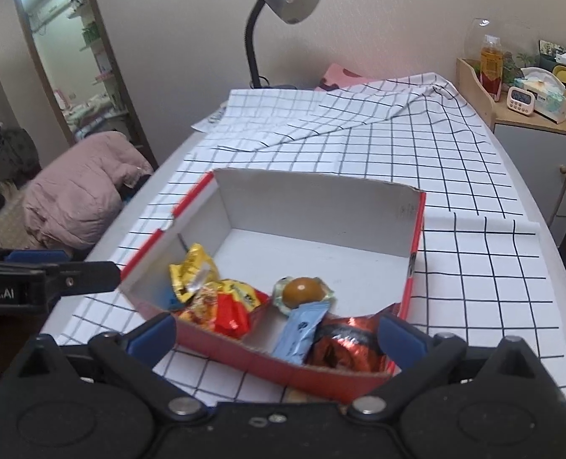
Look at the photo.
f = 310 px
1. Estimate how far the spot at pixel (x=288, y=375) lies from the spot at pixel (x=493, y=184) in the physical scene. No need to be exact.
approximately 48 cm
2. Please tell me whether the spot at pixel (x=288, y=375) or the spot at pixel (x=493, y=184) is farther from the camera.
the spot at pixel (x=493, y=184)
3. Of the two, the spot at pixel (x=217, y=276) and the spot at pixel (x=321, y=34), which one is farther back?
the spot at pixel (x=321, y=34)
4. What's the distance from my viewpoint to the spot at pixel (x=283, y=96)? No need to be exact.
approximately 83 cm
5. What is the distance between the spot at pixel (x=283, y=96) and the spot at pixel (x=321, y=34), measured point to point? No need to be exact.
approximately 29 cm
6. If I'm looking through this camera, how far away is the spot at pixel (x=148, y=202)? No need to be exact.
approximately 61 cm
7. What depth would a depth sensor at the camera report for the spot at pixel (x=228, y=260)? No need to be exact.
approximately 44 cm
